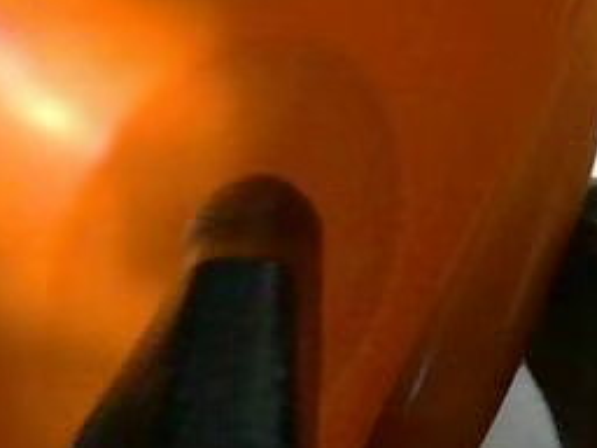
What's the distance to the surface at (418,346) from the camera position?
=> It's about 7.6 centimeters away.
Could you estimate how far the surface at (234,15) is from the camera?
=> 15.3 centimeters, roughly.
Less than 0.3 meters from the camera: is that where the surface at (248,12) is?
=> Yes
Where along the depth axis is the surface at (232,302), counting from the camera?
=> 7.2 centimeters from the camera.
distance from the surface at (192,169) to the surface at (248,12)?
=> About 2.7 centimeters, straight-line.
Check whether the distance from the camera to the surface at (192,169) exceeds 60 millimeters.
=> Yes
